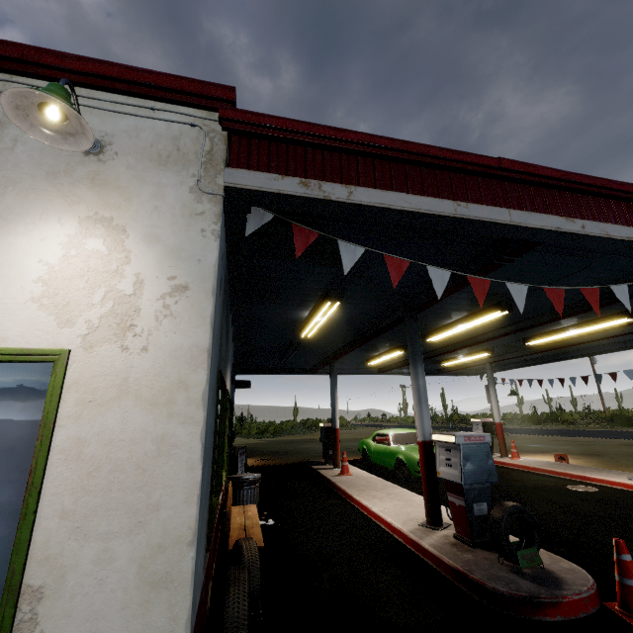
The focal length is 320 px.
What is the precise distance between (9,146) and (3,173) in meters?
0.25

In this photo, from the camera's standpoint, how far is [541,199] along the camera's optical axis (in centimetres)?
368

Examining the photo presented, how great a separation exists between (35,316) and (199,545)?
75.2 inches

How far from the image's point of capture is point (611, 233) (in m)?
3.76

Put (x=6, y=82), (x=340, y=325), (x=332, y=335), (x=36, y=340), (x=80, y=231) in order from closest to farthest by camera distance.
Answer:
(x=36, y=340) < (x=80, y=231) < (x=6, y=82) < (x=340, y=325) < (x=332, y=335)

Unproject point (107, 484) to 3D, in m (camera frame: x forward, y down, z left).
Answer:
(1.95, 1.03, 1.29)

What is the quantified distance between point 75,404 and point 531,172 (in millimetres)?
4830

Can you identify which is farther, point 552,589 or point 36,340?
point 552,589

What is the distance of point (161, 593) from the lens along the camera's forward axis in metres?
1.86

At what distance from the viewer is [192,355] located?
89.7 inches

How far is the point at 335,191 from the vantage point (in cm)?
300

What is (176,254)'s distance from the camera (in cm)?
247

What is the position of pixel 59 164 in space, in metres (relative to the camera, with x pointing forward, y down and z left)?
(2.46, -1.18, 2.00)

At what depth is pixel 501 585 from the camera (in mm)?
3580

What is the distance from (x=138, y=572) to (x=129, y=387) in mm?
1083

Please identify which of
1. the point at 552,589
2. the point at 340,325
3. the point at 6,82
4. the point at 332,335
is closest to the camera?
the point at 6,82

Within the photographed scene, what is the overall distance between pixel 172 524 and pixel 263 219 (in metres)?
2.58

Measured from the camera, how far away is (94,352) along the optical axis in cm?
214

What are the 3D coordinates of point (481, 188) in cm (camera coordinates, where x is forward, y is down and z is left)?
(350, -142, -182)

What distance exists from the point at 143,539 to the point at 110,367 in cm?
109

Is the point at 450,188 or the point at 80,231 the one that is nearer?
the point at 80,231

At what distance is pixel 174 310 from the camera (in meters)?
2.34

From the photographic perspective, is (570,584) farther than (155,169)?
Yes
